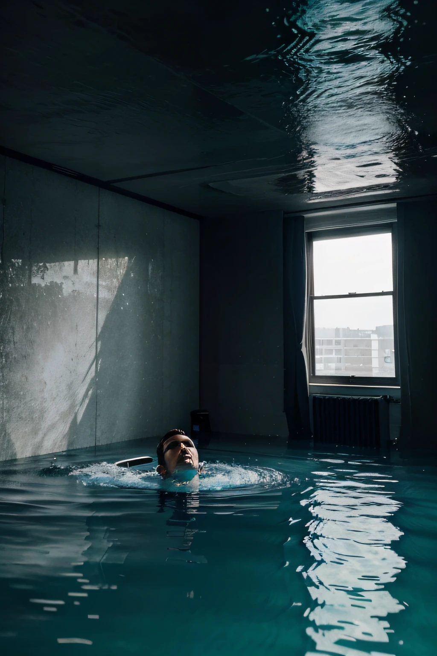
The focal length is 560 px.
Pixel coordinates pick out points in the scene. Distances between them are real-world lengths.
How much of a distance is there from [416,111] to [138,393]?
4.36 m

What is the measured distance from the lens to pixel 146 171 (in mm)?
5855

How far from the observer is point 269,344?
7.50 metres

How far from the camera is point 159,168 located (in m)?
5.74

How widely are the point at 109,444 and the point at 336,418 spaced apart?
2.73 m

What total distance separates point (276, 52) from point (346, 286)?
4.22 metres

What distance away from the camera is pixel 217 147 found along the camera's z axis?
5.09 meters

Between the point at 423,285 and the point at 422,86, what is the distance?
3.06 meters

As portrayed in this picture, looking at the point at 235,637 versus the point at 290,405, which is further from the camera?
the point at 290,405

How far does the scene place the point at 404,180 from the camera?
6.12m

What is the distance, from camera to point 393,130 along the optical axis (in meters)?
4.76

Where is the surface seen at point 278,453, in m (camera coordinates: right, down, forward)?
(0.62, 1.29, 5.77)

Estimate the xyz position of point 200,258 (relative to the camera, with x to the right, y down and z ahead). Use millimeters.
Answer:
(-256, -1010, 8109)

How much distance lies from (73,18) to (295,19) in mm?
1226

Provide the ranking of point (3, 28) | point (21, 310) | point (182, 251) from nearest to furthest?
point (3, 28) < point (21, 310) < point (182, 251)

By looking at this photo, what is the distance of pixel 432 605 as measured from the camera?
218cm

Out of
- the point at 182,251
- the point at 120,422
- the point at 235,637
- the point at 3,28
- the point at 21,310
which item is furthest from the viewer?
the point at 182,251

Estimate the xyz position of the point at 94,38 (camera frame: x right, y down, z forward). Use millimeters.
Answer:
(-730, -1698, 3285)

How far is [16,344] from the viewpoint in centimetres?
535

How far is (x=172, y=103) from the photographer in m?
4.20

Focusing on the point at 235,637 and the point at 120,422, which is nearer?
the point at 235,637

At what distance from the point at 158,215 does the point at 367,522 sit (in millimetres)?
5110

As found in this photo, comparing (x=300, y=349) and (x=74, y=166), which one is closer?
(x=74, y=166)
